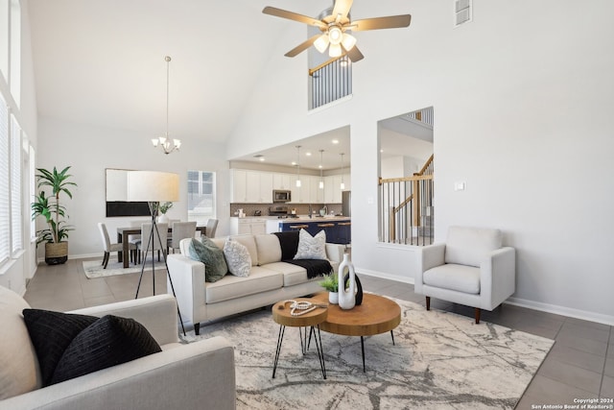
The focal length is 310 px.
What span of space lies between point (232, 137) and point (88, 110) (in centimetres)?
346

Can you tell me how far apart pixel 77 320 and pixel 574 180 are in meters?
4.26

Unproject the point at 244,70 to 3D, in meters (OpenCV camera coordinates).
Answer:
(-1.52, -3.24, 7.39)

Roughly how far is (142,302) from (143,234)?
166 inches

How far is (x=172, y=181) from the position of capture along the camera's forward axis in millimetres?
2922

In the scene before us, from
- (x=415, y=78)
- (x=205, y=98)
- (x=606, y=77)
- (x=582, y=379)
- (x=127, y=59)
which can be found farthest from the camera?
(x=205, y=98)

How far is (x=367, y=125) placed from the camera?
5113 millimetres

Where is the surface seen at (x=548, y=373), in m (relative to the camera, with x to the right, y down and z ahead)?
(1.68, 1.18, 2.14)

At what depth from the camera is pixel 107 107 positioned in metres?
6.93

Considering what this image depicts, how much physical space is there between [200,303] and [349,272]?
1.43 meters

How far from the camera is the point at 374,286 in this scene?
14.3 ft

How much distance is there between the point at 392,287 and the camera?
14.2 ft

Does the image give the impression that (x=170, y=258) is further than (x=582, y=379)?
Yes

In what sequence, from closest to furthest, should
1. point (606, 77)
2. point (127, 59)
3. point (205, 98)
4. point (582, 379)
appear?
point (582, 379)
point (606, 77)
point (127, 59)
point (205, 98)

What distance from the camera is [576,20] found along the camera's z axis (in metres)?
3.18

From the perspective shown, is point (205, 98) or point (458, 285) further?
point (205, 98)

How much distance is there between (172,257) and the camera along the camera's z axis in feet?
10.4

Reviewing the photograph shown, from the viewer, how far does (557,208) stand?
3.30 meters

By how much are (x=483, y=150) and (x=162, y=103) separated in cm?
684

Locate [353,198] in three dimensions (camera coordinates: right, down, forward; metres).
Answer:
(0.82, -0.12, 5.39)

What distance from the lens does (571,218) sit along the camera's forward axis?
10.6 feet

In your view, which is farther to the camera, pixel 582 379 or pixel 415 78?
pixel 415 78

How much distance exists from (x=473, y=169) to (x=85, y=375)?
4220mm
